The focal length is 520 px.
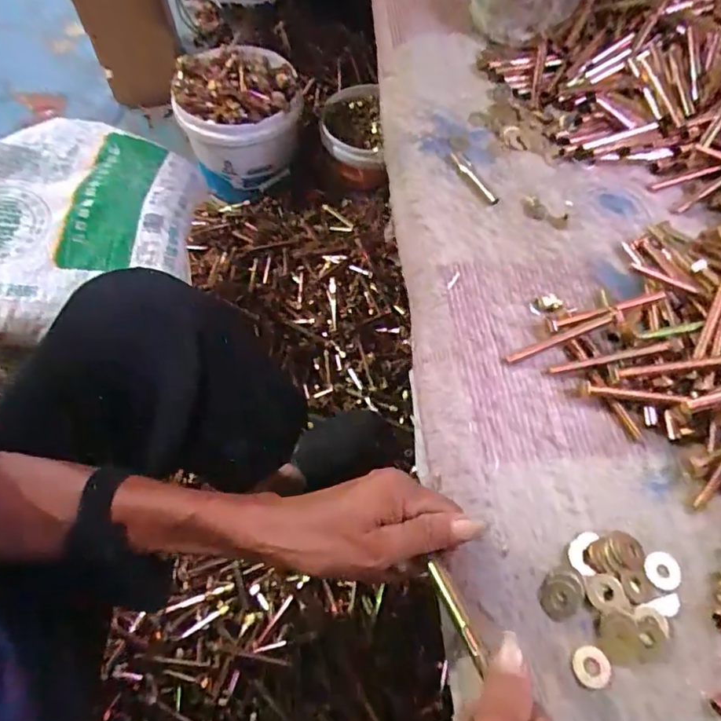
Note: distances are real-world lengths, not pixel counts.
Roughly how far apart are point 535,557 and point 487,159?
44.6cm

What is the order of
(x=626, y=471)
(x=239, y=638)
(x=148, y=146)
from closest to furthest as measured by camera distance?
(x=626, y=471) < (x=239, y=638) < (x=148, y=146)

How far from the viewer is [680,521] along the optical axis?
40.4cm

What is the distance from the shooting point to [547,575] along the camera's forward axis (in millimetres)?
375

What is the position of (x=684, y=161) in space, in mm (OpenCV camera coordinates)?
(358, -221, 577)

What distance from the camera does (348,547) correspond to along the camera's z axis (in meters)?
0.31

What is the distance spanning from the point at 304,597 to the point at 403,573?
411mm

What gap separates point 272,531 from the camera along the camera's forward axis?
0.32 meters

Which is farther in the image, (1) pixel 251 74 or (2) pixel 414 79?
(1) pixel 251 74

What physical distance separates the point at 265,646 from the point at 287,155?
35.96 inches

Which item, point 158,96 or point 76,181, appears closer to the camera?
point 76,181

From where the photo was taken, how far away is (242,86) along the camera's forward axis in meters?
1.01

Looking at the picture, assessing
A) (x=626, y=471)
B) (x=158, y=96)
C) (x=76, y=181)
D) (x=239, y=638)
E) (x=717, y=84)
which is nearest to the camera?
(x=626, y=471)

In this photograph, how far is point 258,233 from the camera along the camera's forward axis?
3.632ft

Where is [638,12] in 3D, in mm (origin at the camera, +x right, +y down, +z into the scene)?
(346, -434, 645)

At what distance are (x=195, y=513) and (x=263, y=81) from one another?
97.3 cm

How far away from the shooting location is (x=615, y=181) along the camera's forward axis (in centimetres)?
58.4

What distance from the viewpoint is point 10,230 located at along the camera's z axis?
73.1cm

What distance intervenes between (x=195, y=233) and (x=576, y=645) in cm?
107.6

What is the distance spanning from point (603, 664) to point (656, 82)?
2.011ft

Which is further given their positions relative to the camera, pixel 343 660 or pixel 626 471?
pixel 343 660

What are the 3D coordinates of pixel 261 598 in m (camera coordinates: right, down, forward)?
(-0.135, 0.326, 0.707)

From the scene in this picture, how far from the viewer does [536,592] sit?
0.37 metres
